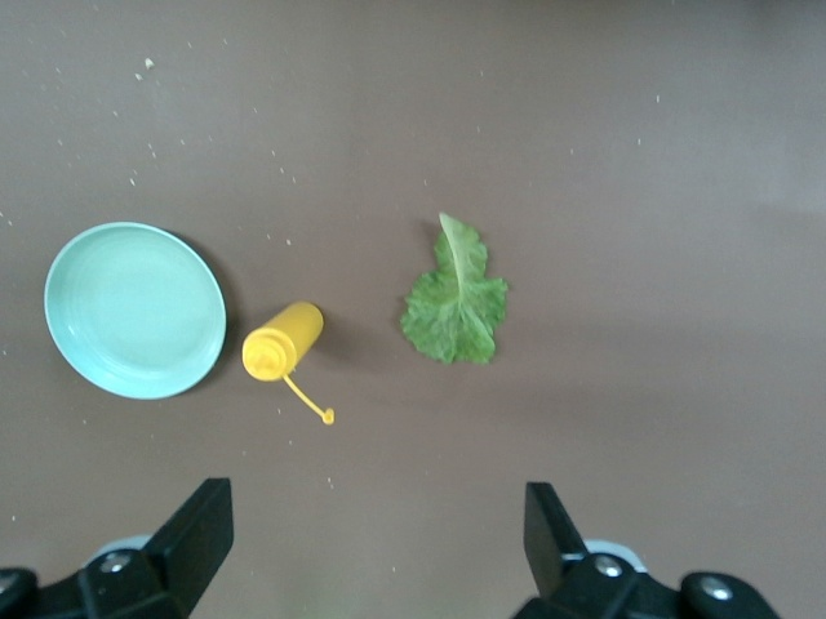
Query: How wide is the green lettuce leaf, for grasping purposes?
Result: Maybe 107 mm.
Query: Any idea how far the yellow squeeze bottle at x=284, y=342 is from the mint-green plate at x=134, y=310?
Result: Estimated: 246 mm.
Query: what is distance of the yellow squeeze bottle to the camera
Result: About 435 mm.
